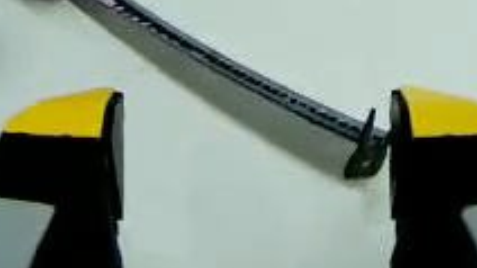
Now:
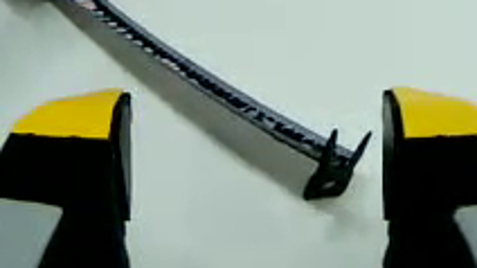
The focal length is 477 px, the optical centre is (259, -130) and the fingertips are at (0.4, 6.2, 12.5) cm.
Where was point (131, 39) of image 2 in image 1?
[155, 33]
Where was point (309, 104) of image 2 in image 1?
[337, 90]
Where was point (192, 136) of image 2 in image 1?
[221, 123]
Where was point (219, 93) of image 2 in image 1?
[250, 81]
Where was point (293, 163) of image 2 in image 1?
[330, 144]
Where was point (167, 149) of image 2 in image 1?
[194, 138]
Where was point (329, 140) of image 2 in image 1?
[366, 121]
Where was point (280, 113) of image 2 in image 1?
[311, 99]
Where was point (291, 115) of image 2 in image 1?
[322, 101]
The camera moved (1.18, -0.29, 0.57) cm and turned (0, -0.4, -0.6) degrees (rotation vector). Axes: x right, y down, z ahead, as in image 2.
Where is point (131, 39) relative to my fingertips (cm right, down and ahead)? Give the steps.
In image 1: (155, 33)
Lens distortion: too large to triangulate
Estimated depth ~ 23.2 cm
Right of the camera ~ -6.7 cm
Down from the camera ~ 8.8 cm
From the fingertips = (right, down, depth) - fingertips = (-6.7, 8.8, 23.2) - (0.4, 6.2, 12.5) = (-7.1, 2.6, 10.7) cm
Between the fingers? no
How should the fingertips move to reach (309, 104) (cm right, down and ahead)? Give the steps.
In image 1: (337, 90)
Lens distortion: too large to triangulate
Estimated depth ~ 17.4 cm
Right of the camera ~ 2.0 cm
Down from the camera ~ 9.4 cm
From the fingertips = (right, down, depth) - fingertips = (2.0, 9.4, 17.4) - (0.4, 6.2, 12.5) = (1.6, 3.2, 4.9) cm
Between the fingers? no
